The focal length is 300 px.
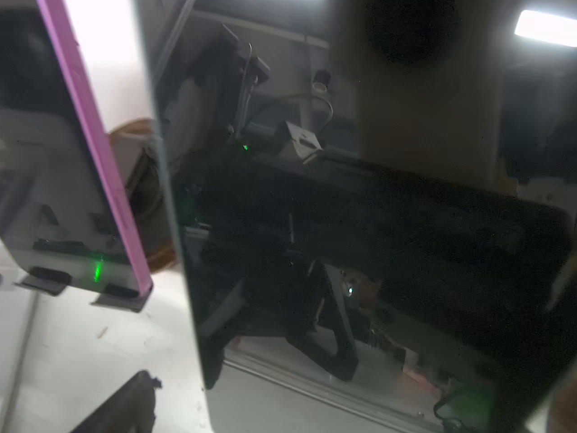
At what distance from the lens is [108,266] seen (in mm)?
142

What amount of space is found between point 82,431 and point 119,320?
124 millimetres

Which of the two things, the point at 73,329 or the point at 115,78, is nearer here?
the point at 73,329

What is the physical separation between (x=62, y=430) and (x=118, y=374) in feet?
0.14

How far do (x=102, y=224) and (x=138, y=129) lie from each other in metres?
0.09

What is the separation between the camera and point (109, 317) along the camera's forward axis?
0.18m

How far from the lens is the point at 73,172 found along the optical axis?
11.4 centimetres

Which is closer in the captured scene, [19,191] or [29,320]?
[19,191]

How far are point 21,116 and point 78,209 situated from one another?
0.115 feet

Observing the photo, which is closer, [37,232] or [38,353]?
[37,232]

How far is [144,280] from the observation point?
14.7 cm

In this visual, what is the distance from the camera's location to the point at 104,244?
0.437ft

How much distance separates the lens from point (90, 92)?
0.326ft

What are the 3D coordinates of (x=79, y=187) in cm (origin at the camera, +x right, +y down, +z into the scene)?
(-7.8, -1.0, 11.8)

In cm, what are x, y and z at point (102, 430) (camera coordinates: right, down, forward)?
(-4.4, 4.7, 7.4)

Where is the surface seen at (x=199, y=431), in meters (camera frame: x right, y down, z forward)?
(-0.047, 0.107, 0.166)

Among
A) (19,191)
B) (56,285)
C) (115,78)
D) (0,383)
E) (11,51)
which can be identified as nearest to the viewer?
(11,51)

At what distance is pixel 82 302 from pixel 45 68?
14.1cm

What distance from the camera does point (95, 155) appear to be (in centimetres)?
10.8

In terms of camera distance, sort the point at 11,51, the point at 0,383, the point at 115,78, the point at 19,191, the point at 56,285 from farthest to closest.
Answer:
1. the point at 115,78
2. the point at 0,383
3. the point at 56,285
4. the point at 19,191
5. the point at 11,51

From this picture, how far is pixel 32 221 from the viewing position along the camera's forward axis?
13.5cm

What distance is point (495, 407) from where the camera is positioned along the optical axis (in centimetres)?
13.5

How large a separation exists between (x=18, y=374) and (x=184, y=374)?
103mm
